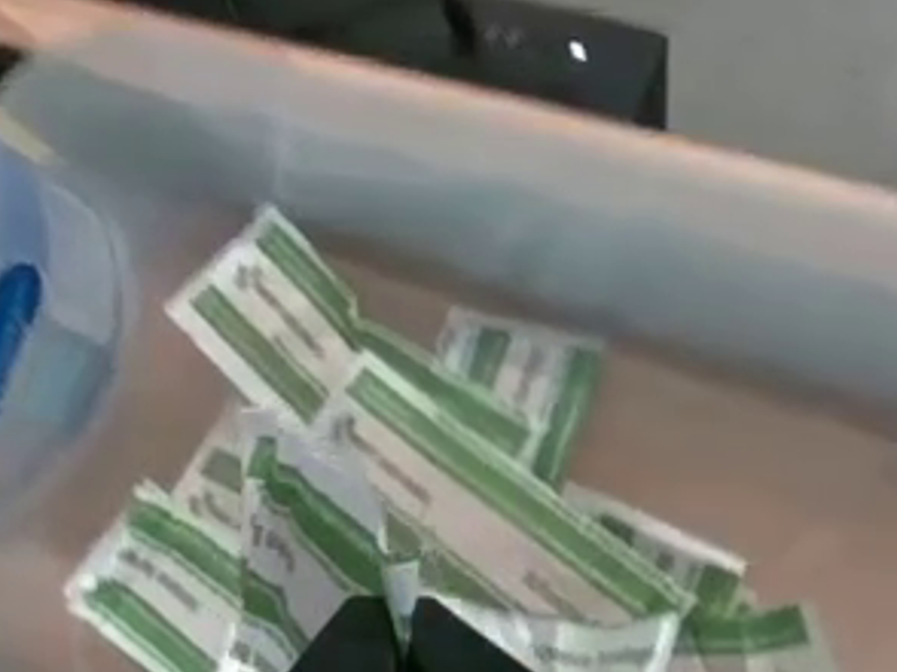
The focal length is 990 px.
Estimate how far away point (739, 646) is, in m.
0.166
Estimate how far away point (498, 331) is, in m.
0.208
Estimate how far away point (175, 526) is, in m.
0.219
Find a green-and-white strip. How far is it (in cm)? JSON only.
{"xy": [556, 566], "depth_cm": 18.0}
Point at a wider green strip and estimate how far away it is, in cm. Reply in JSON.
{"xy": [294, 386], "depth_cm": 21.4}
